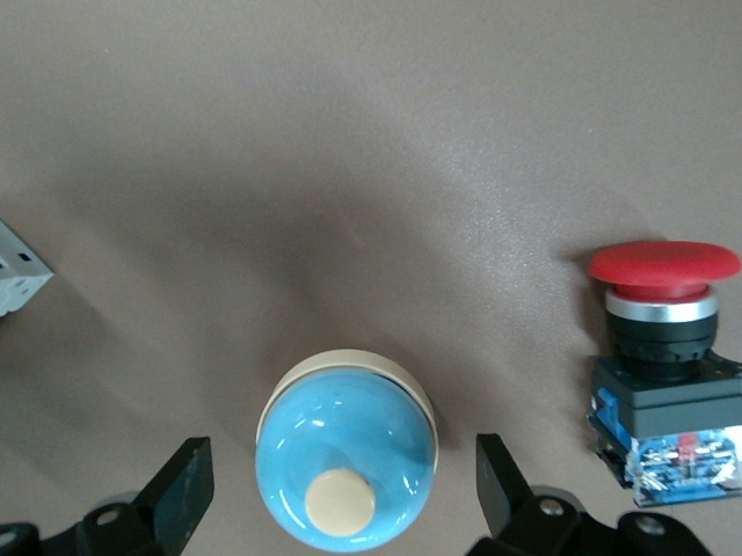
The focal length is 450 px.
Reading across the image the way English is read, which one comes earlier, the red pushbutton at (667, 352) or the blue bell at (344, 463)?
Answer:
the blue bell
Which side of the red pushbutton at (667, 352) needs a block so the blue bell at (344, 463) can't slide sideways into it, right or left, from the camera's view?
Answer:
left
